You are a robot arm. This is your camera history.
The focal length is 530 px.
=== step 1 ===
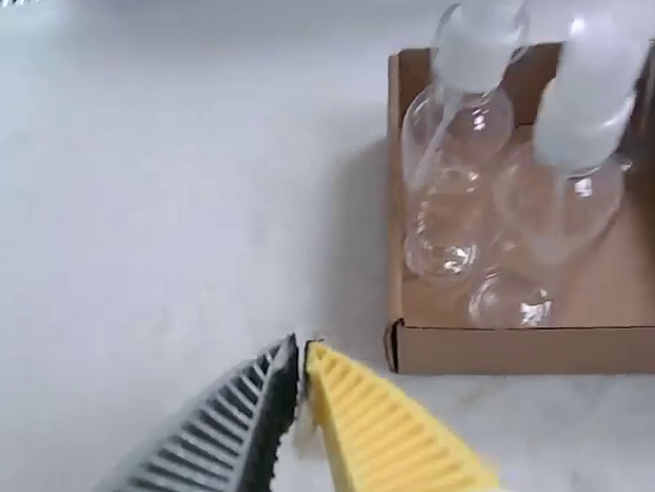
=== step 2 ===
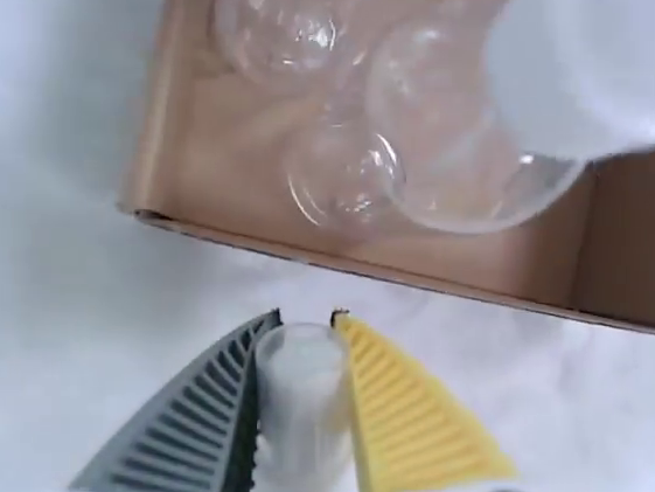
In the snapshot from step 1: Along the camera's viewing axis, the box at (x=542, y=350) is 21.2 cm out.
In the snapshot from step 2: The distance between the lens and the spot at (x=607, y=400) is 19.1 cm.
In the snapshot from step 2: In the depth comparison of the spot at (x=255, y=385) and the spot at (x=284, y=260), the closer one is the spot at (x=255, y=385).
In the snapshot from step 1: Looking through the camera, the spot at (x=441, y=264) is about 26.7 cm away.
